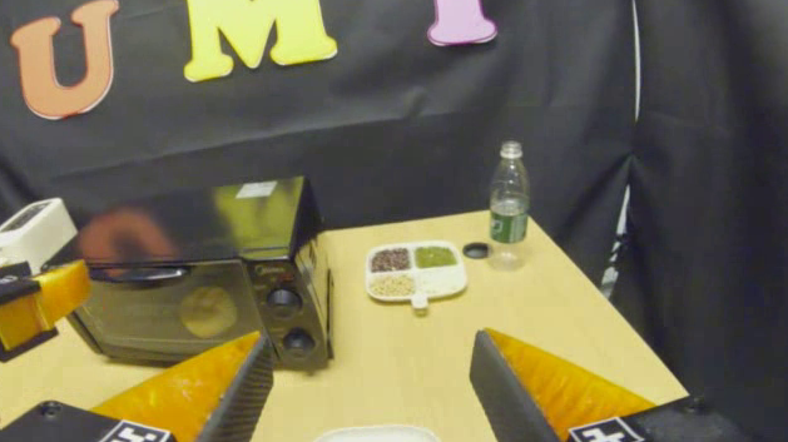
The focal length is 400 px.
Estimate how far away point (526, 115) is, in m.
0.88
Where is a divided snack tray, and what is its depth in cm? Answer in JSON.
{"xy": [416, 274], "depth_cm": 57.8}
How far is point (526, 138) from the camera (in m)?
0.89
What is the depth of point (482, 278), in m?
0.57
